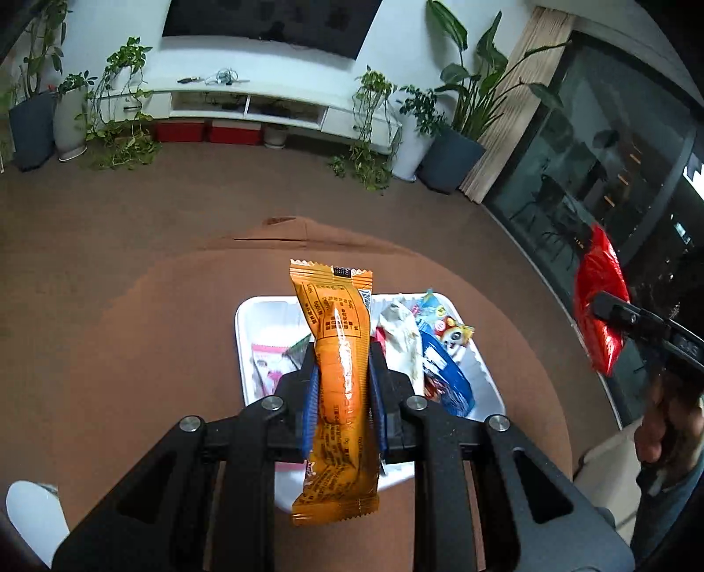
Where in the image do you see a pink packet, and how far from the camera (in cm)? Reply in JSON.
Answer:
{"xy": [266, 360], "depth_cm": 19.0}

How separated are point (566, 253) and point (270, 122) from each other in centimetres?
265.5

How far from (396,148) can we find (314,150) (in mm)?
570

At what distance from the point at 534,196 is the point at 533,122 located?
72.2 cm

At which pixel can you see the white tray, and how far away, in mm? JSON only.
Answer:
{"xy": [477, 365], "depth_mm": 255}

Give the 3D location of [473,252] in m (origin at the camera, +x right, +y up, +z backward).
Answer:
(0.820, 0.196, -1.572)

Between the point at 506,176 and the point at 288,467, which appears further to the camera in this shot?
the point at 506,176

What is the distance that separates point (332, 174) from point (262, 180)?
476 millimetres

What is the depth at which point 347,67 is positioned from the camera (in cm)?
136.9

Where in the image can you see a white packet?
(403,339)

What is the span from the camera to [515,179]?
2116 mm

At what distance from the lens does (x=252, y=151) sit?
4.834 feet

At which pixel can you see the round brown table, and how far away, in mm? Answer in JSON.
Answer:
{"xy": [154, 352], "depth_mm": 178}

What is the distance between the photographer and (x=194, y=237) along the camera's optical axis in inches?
34.71

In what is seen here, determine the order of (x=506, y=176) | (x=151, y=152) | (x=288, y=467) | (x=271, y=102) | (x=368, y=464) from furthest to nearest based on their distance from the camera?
1. (x=506, y=176)
2. (x=271, y=102)
3. (x=151, y=152)
4. (x=288, y=467)
5. (x=368, y=464)

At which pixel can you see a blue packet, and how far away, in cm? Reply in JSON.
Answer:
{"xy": [445, 378], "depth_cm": 23.5}

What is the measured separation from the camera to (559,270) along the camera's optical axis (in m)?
1.958

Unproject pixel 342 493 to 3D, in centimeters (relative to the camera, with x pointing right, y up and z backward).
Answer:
(0.0, -6.5, -6.6)

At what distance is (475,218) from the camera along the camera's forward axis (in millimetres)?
2006

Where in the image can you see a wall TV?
[268, 19]

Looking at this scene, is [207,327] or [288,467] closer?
[288,467]

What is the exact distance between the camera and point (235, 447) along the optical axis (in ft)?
0.168

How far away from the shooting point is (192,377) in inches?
7.08
